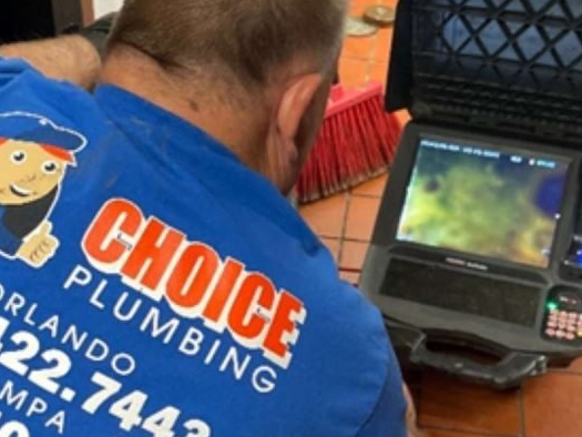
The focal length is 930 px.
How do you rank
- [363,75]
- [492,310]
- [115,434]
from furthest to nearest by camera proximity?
[363,75] → [492,310] → [115,434]

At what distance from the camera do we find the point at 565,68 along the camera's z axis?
1.44 m

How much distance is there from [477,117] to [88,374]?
1.07 m

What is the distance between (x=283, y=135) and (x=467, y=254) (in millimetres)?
840

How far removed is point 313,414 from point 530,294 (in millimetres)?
904

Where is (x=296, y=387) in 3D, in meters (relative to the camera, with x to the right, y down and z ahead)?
(0.00, 0.12, 0.66)

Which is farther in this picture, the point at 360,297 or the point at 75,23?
the point at 75,23

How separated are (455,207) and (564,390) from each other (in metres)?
0.36

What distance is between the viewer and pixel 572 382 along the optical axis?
5.20ft

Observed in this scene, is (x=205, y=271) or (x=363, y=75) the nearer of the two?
(x=205, y=271)

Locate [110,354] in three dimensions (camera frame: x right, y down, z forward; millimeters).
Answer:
(-126, 95, 642)

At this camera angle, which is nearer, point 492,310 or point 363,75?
point 492,310

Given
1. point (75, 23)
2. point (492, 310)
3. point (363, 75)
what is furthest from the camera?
point (363, 75)

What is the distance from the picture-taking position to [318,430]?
683 millimetres

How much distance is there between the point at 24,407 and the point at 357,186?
149cm

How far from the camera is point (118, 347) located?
64cm

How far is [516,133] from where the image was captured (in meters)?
1.57

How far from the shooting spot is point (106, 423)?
640mm

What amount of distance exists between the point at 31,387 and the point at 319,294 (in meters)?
0.22

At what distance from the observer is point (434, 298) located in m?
1.50

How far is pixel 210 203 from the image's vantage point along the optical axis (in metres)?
0.67

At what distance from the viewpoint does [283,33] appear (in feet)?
2.42

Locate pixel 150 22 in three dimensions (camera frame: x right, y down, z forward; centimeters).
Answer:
(-11, -15, 74)
